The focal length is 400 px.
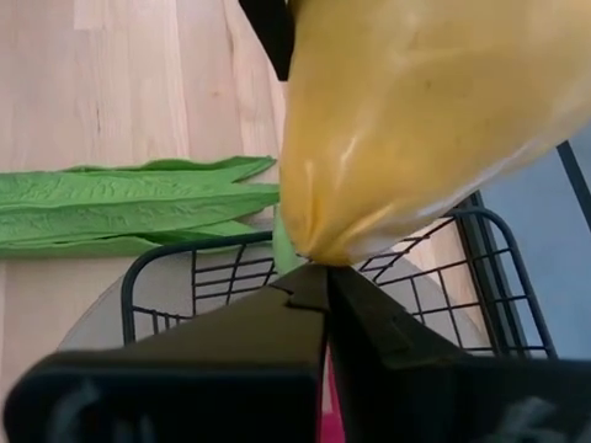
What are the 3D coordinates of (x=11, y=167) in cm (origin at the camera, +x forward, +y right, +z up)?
(30.4, -22.7, 4.3)

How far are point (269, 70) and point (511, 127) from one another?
13.65 inches

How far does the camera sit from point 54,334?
0.903 ft

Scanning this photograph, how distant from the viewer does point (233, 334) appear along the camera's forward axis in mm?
60

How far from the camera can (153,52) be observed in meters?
0.370

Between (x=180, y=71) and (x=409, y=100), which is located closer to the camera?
(x=409, y=100)

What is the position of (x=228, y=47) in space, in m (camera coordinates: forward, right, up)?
(0.393, -0.067, 0.174)

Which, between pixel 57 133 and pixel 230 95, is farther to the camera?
pixel 230 95

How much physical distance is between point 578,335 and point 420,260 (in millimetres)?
1322

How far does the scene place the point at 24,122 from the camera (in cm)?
31.8

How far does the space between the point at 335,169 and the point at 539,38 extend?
1.76 inches

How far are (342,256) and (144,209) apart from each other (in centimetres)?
21.7

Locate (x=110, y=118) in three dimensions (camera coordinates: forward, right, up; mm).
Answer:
(338, -162, 90)

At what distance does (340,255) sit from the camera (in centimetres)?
9.7

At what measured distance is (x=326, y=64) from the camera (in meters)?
0.085

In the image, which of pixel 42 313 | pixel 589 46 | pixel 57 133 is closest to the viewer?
pixel 589 46

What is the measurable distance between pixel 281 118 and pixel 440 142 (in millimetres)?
313

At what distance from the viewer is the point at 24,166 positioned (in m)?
0.307

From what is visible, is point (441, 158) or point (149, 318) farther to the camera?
point (149, 318)

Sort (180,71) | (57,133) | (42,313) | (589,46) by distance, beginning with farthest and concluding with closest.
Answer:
(180,71)
(57,133)
(42,313)
(589,46)

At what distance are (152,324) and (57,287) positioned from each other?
0.075 metres

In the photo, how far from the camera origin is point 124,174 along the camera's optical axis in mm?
286

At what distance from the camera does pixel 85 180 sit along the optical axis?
0.891 feet
